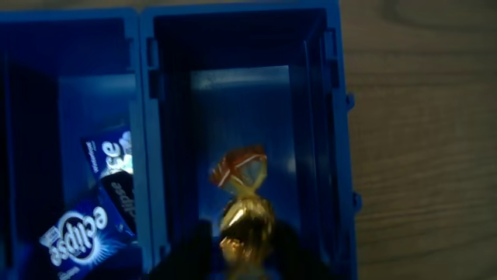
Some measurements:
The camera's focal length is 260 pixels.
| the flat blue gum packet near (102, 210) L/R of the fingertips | Left. |
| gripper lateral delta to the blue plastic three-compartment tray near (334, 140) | Right by 43mm. |
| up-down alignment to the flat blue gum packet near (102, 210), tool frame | Down by 30mm. |
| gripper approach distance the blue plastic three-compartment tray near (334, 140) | 40mm. |
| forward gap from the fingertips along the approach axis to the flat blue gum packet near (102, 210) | 35mm. |
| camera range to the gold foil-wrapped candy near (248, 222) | 82mm. |
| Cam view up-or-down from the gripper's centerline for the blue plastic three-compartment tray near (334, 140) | Up. |
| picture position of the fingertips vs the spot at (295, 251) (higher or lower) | Higher. |
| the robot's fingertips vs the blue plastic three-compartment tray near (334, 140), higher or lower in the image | Lower. |
